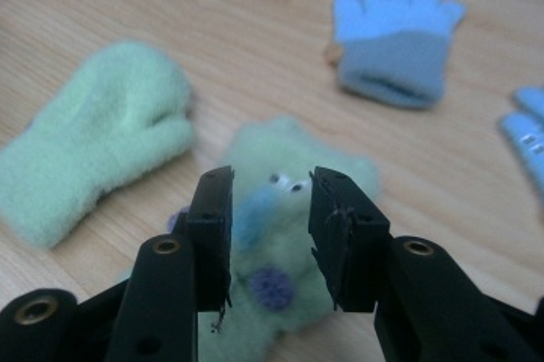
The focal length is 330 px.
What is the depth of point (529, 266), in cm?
14.5
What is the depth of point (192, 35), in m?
0.228
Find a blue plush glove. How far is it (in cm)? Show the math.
Pixel: (392, 33)
Edges: (342, 54), (446, 54)
Apparent size = 446 − 342 = 104 px
Physical size ≈ 6.4 cm
Depth = focal length × physical size ÷ apparent size = 330 × 6.4 ÷ 104 = 20.3 cm
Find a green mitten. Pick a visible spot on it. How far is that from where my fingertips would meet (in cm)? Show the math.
Where the fingertips would meet: at (265, 199), depth ≈ 11.2 cm
Green mitten: at (112, 127), depth ≈ 16.0 cm
Ahead = object depth − fingertip depth = 16.0 − 11.2 = 4.8 cm
Right of the fingertips ≈ -7.1 cm
Down from the fingertips ≈ -3.3 cm
Straight-line distance = √(ahead² + right² + down²) = √(4.8² + (-7.1)² + (-3.3)²) = 9.2 cm
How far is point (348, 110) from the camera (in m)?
0.192
